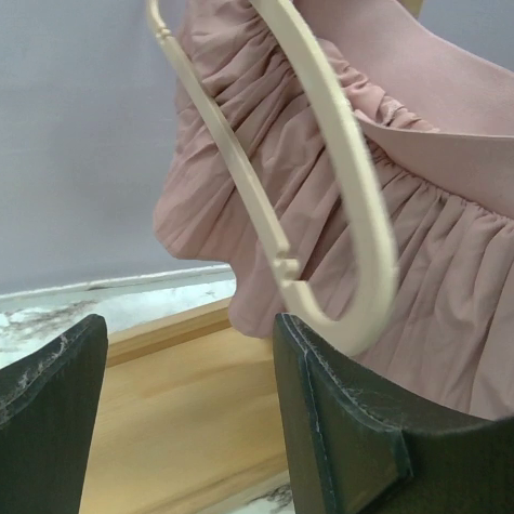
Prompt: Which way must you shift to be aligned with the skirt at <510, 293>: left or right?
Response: right

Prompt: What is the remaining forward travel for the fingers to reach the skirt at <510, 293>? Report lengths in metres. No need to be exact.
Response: roughly 0.06 metres

